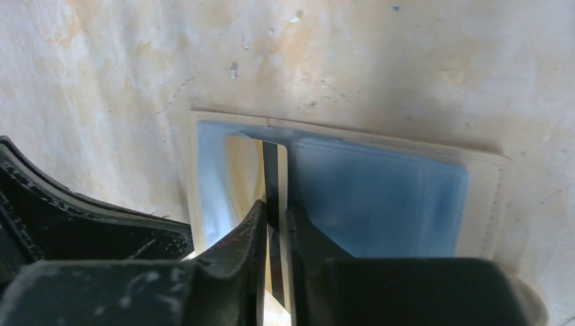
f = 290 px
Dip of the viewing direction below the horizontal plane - 53 degrees
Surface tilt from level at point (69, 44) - 0 degrees
